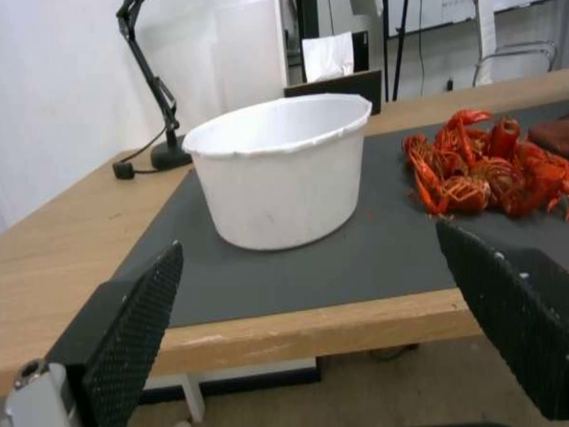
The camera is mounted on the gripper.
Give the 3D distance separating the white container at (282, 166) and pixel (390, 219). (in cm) ~14.0 centimetres
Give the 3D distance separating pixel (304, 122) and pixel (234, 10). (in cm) ~43.9 centimetres
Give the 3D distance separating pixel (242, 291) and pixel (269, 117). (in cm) ~24.5 centimetres
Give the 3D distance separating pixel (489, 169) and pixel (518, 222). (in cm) ~5.1 centimetres
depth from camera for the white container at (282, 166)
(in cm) ~29.2 centimetres
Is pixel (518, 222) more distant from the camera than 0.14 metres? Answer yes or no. yes
